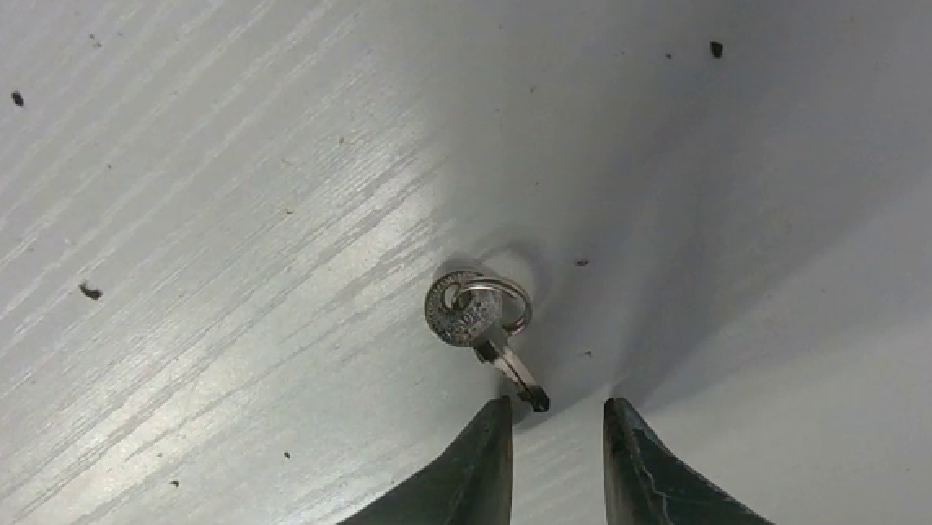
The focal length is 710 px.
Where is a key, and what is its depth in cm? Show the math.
Pixel: (463, 304)
Opposite edges: (480, 359), (527, 298)
Apparent size = sqrt((527 - 480)^2 + (359 - 298)^2) = 77 px
Real size ≈ 1.6 cm
Depth = focal length * real size / apparent size = 710 * 1.6 / 77 = 14.8 cm
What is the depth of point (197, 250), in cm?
13.0
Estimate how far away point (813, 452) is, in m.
0.161
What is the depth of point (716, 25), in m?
0.112
